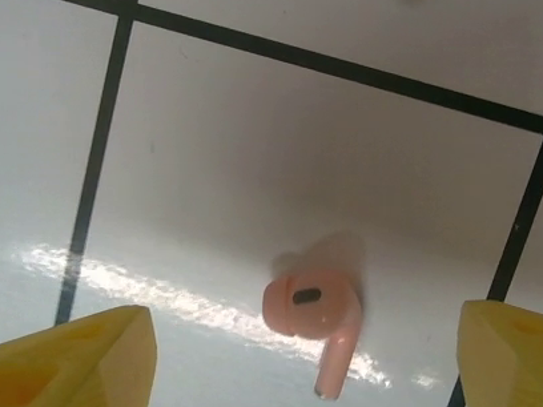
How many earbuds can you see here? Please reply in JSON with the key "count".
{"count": 1}

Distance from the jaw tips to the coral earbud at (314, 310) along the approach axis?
The approach-axis offset between the TCP and the coral earbud at (314, 310) is 16 millimetres.

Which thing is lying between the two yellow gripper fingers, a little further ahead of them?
A pinkish-orange earbud

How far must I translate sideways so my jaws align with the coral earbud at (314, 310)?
The horizontal offset in the image from the tool tip to the coral earbud at (314, 310) is 2 millimetres to the right.

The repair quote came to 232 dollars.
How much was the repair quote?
232 dollars

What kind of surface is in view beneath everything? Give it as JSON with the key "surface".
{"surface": "white tiles with dark grout lines"}

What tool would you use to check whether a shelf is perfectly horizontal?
A spirit level

